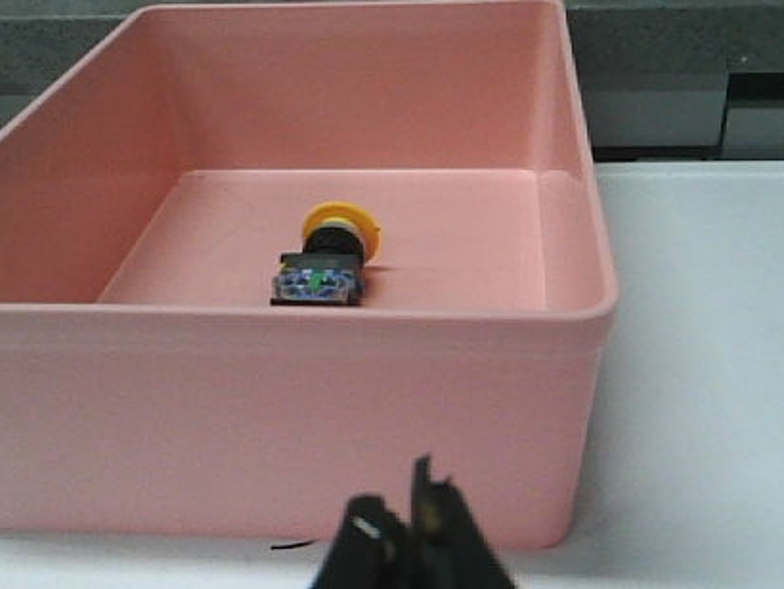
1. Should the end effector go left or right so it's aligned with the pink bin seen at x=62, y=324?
left
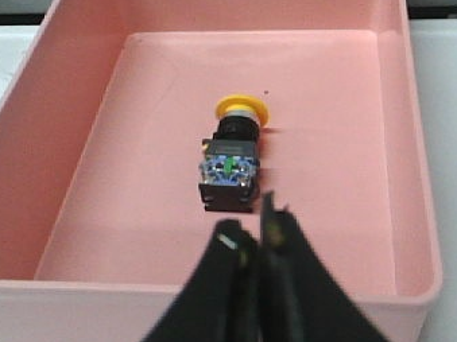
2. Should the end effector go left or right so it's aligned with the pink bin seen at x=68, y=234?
left
